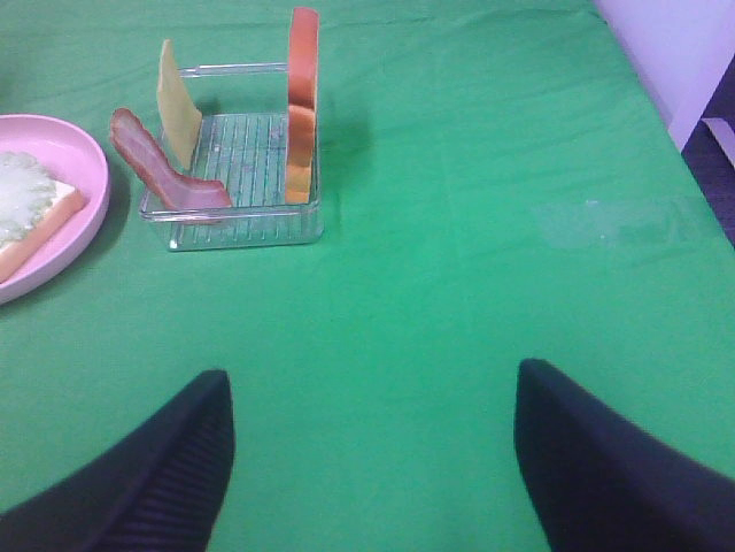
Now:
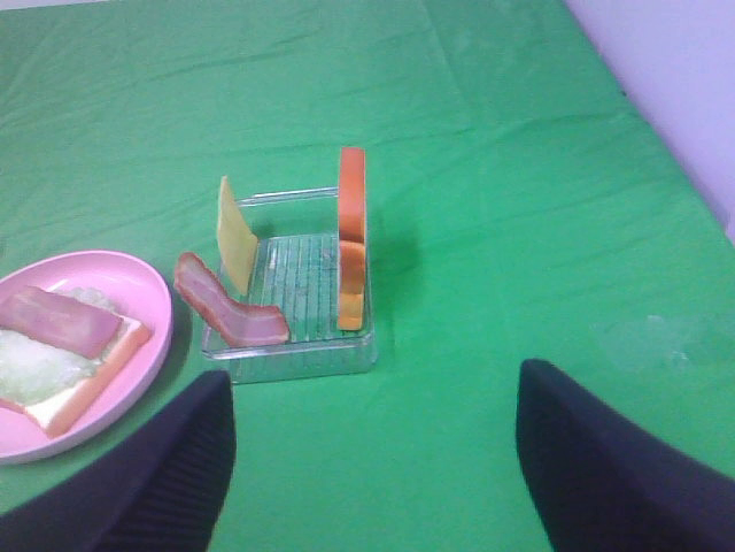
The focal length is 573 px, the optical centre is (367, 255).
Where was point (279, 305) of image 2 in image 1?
[223, 180]
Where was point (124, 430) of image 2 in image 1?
[59, 291]
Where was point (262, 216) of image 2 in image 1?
[207, 93]
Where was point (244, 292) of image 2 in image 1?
[186, 166]
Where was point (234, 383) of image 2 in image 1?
[176, 251]
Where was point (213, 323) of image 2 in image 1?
[152, 187]
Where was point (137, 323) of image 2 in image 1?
[71, 188]
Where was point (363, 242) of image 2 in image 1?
[313, 109]
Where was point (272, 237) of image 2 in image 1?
[218, 114]
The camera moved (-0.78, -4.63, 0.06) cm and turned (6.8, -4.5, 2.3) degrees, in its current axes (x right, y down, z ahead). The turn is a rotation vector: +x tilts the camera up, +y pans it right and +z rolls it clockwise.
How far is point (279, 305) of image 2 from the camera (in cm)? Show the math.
Match in image 1: (223, 180)
Lens distortion: small
With the camera's turn undone = (223, 180) rotated by (-6.8, 4.5, -2.3) degrees = (270, 254)
Parallax in y = 254 − 305 = -51 px
Pixels from centre = 254 − 255 = -1 px
Depth = (focal length × move down − pixels from centre × move ahead) / parallax = (573 × (-4.63) − (-1) × 0.06) / (-51) = (-2652.99 − (-0.06)) / (-51) = -2652.93 / (-51) = 52.0 cm
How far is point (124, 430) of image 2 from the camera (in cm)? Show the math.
Match in image 1: (59, 291)
Lens distortion: small
With the camera's turn undone = (59, 291) rotated by (-6.8, 4.5, -2.3) degrees = (114, 369)
Parallax in y = 369 − 430 = -61 px
Pixels from centre = 369 − 255 = 114 px
Depth = (focal length × move down − pixels from centre × move ahead) / parallax = (573 × (-4.63) − 114 × 0.06) / (-61) = (-2652.99 − 6.84) / (-61) = -2659.83 / (-61) = 43.6 cm
